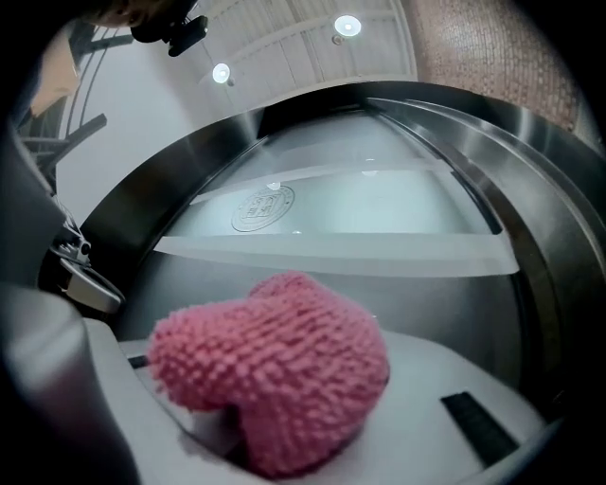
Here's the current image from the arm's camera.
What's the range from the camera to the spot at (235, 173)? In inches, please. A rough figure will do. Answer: 18 inches
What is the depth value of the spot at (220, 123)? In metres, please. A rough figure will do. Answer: 0.58 metres
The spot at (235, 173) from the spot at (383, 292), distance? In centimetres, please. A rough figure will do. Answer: 55 centimetres
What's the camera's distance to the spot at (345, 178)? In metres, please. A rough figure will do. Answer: 0.23 metres
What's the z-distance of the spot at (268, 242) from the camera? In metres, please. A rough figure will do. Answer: 0.19 metres
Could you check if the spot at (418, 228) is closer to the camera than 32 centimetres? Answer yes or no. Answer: yes
